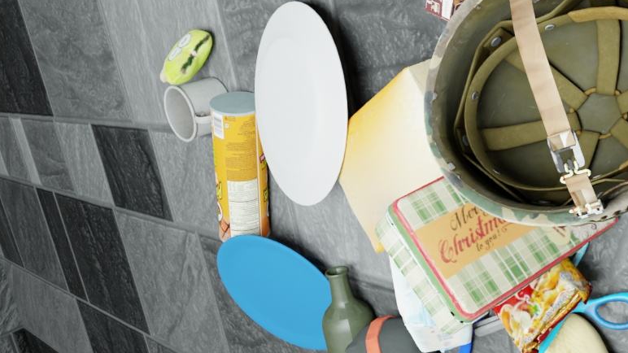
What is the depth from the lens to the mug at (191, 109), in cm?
109.3
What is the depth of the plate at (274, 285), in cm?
109.2
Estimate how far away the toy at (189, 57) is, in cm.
108.3
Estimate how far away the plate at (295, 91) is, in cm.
88.9
